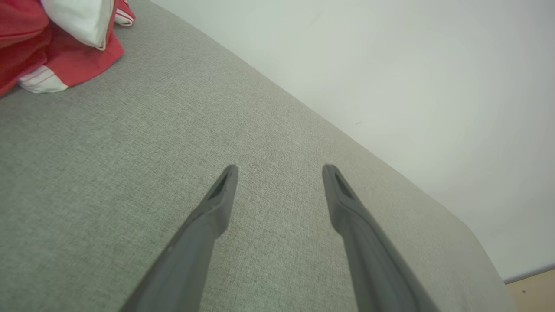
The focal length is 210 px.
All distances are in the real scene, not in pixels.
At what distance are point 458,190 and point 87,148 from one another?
0.983 m

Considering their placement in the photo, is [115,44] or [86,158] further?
[115,44]

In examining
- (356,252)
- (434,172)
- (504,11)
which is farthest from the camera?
(434,172)

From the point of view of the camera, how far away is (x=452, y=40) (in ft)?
1.555

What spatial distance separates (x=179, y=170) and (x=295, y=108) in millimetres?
263

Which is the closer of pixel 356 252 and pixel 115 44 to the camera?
pixel 356 252

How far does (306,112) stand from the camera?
411 millimetres

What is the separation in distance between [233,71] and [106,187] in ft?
0.876

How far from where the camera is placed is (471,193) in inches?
28.95

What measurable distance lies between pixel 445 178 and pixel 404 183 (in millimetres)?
376

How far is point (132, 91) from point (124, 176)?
9.8cm

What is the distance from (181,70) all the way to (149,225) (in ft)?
0.676

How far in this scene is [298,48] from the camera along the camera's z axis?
0.524 meters

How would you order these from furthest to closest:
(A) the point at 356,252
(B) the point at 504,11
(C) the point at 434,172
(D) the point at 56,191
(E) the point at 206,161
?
1. (C) the point at 434,172
2. (B) the point at 504,11
3. (E) the point at 206,161
4. (D) the point at 56,191
5. (A) the point at 356,252

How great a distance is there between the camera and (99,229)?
131 millimetres

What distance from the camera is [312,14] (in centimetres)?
47.8

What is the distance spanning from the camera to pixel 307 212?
0.229 metres

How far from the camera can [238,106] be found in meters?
0.281

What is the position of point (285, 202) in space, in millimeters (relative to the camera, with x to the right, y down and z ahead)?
(8, 38, 221)

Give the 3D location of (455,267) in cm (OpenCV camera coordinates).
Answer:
(30.3, 17.4, 34.6)

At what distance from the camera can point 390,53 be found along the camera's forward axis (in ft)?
1.665

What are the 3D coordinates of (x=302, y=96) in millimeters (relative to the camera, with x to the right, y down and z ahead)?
(68, -195, 594)
